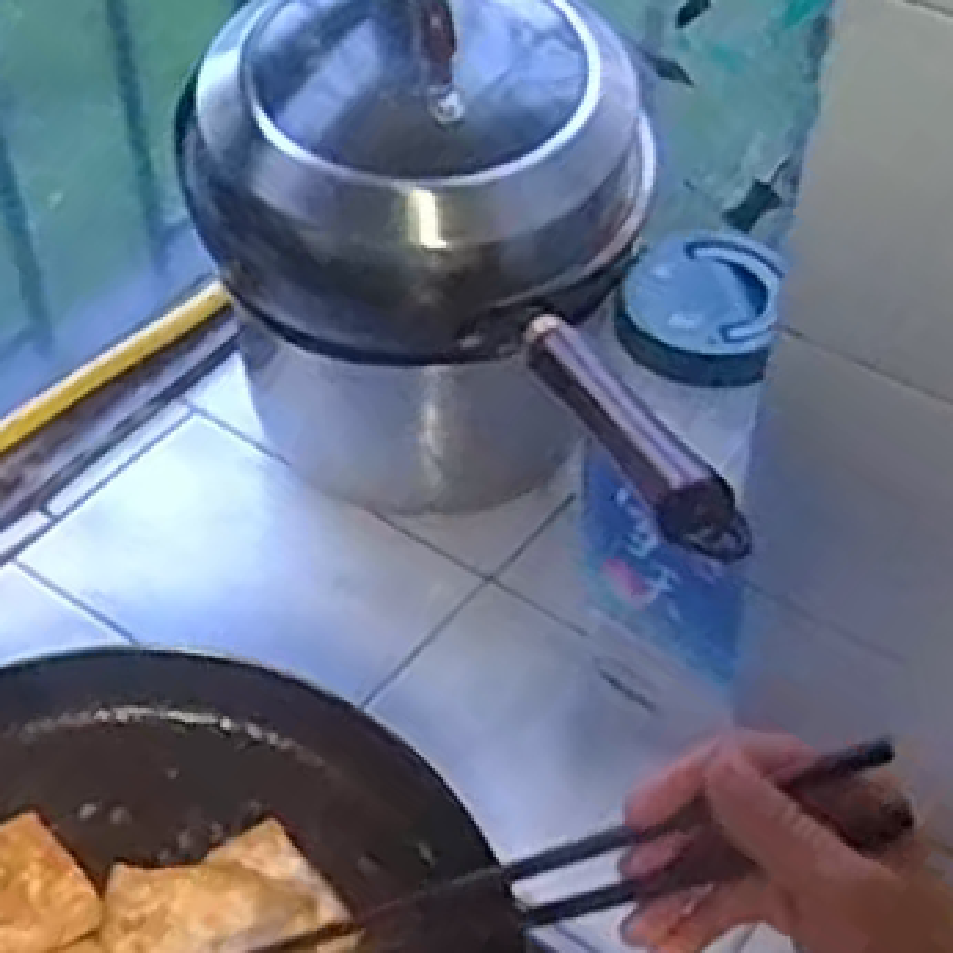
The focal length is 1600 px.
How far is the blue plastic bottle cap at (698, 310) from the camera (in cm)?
79.9
